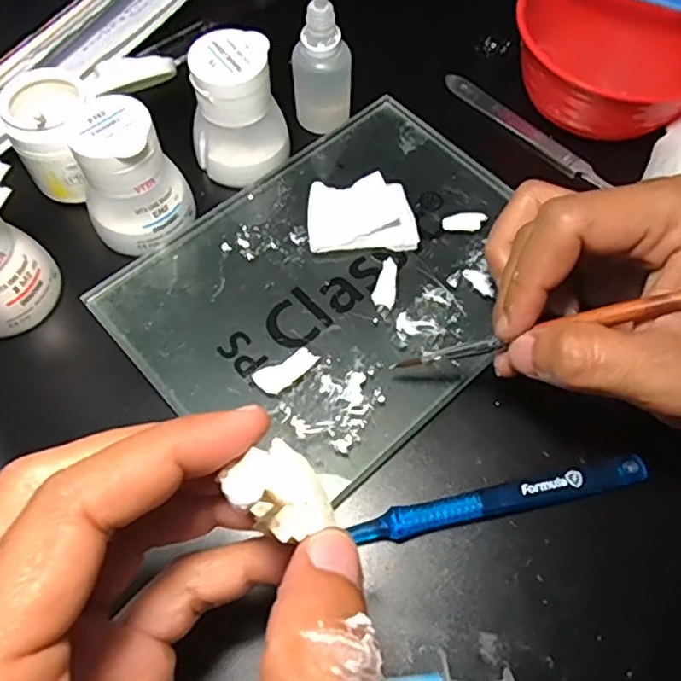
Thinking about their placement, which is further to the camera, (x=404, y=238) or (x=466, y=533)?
(x=404, y=238)

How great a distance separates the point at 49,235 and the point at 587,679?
1.042 ft

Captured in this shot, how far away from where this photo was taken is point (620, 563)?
0.24m

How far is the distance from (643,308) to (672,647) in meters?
0.13

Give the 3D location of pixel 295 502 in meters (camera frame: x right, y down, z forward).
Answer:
(-0.010, 0.036, 0.136)

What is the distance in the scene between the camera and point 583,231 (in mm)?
202

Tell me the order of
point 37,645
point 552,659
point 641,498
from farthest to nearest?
point 641,498, point 552,659, point 37,645

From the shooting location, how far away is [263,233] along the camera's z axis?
0.30 meters

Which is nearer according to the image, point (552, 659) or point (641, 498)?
point (552, 659)

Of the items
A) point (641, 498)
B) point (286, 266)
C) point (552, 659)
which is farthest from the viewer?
point (286, 266)

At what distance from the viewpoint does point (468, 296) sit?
285 mm

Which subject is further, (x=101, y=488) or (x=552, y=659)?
(x=552, y=659)

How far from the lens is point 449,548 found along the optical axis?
24.3 centimetres

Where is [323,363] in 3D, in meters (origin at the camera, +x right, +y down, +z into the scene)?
(-0.007, 0.010, 0.266)

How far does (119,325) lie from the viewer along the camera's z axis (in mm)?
278

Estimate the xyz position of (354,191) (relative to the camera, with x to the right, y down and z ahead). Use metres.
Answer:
(0.007, -0.074, 0.300)

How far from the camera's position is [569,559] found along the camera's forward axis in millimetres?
240

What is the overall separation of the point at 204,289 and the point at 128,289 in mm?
36

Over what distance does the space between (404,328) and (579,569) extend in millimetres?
121

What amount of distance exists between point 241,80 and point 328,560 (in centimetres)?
22.7

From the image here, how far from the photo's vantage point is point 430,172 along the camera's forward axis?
32.2 cm

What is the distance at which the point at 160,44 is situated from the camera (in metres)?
0.36

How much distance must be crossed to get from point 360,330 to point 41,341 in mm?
166
